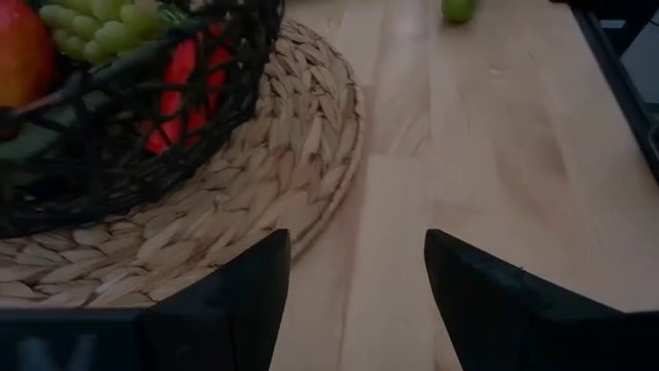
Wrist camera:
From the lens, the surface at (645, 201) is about 22.3 centimeters away.
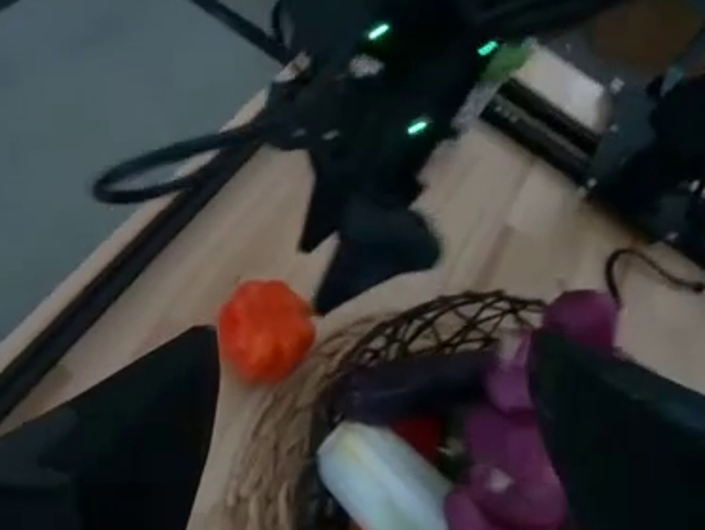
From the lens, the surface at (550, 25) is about 32.3 centimeters away.
